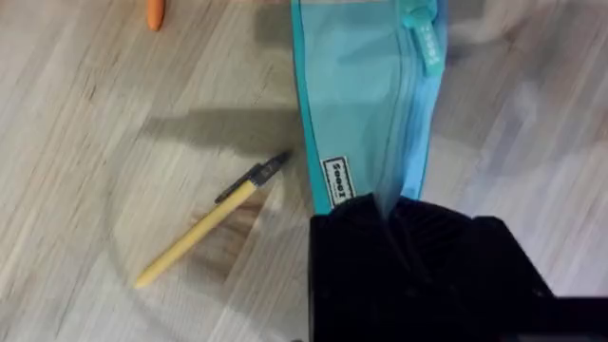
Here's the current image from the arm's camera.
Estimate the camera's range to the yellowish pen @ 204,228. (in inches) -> 9.9in
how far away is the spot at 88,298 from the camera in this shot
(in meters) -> 0.254m
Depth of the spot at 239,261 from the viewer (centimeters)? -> 26.4cm
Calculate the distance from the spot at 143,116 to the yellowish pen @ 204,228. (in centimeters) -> 9.3cm
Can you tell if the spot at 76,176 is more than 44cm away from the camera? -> no
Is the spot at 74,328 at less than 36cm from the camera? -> yes
